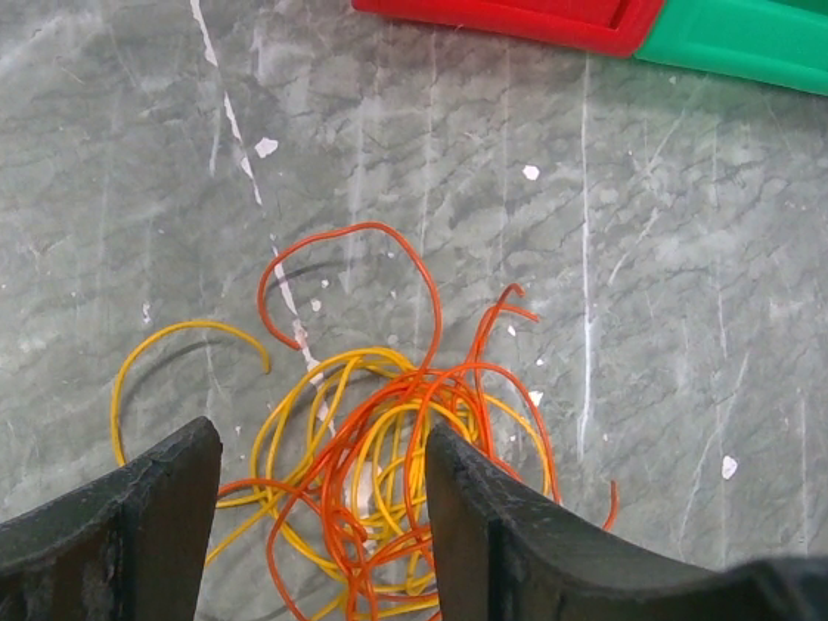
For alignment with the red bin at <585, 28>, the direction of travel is right.
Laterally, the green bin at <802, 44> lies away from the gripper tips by 7.9 inches right.
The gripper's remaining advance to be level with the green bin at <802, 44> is 7.7 inches.
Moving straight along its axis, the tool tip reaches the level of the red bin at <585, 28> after 6.7 inches.
